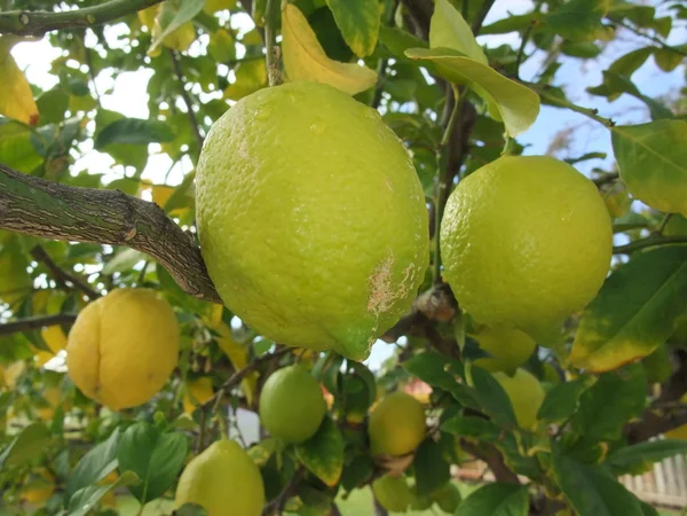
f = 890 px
For the lemon at [310, 217], the width is 7.8 cm.
